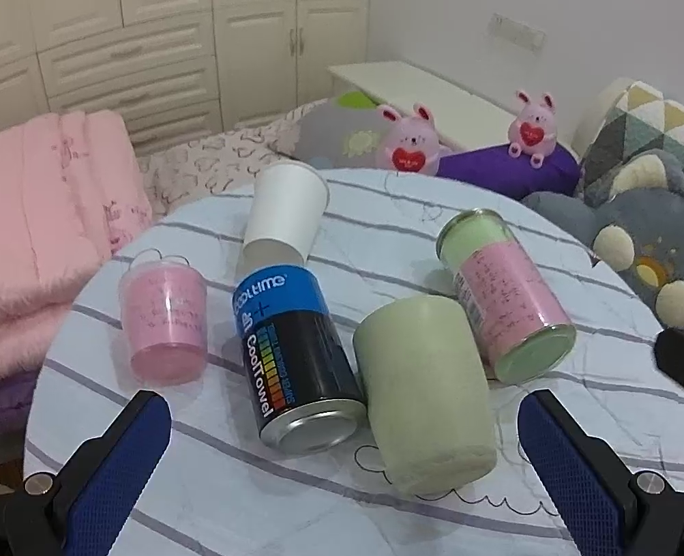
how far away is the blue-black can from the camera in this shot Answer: About 9.1 inches
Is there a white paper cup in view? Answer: Yes
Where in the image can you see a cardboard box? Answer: This photo doesn't show any cardboard box.
